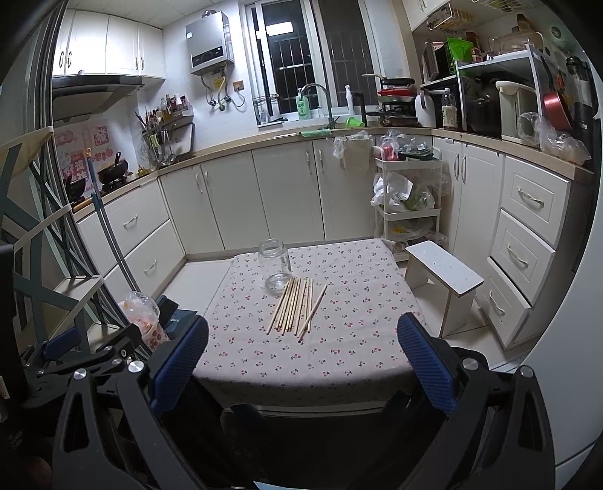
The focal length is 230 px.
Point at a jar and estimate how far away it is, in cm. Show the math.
Location: (273, 254)
Edges: (261, 268), (290, 262)
Apparent span = √((290 − 261)² + (268 − 262)²) = 30 px
Physical span ≈ 7.9 cm
Depth = focal length × physical span / apparent span = 230 × 7.9 / 30 = 60.6 cm
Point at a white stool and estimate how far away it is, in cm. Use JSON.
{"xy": [428, 259], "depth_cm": 90.6}
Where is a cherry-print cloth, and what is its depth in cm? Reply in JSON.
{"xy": [350, 358], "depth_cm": 40.7}
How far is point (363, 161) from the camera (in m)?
1.166
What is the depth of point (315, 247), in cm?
80.0
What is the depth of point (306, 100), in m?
1.587
